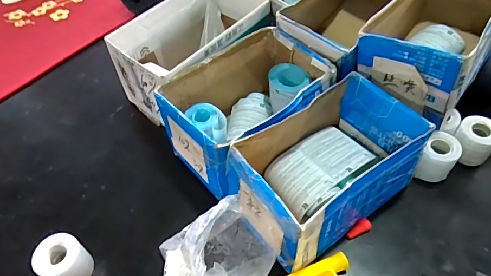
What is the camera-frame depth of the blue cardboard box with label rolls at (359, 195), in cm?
58.7
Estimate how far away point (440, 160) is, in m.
0.62
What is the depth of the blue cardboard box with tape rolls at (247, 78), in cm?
66.2
